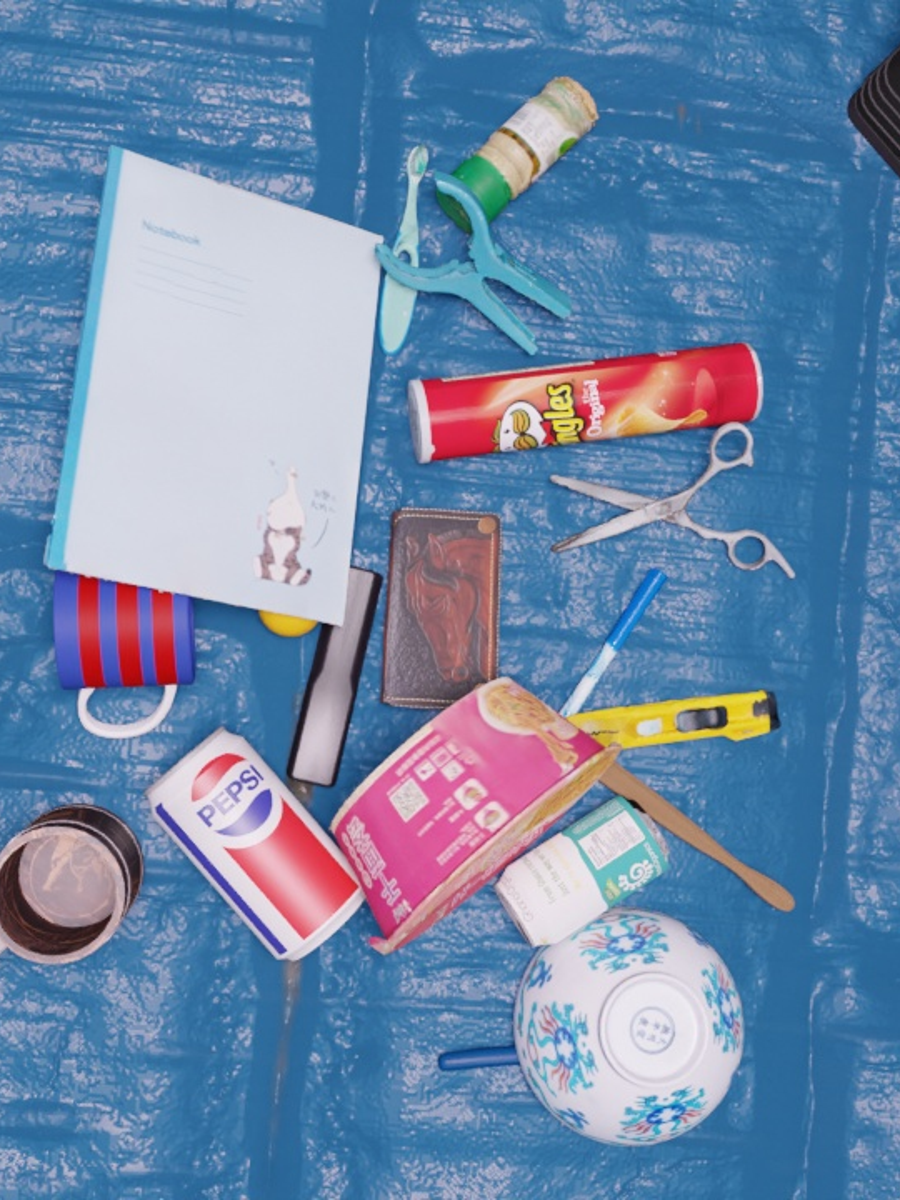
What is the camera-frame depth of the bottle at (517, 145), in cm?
95.8
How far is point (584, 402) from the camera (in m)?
0.93
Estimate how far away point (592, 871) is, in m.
0.91
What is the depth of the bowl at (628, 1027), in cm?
91.6
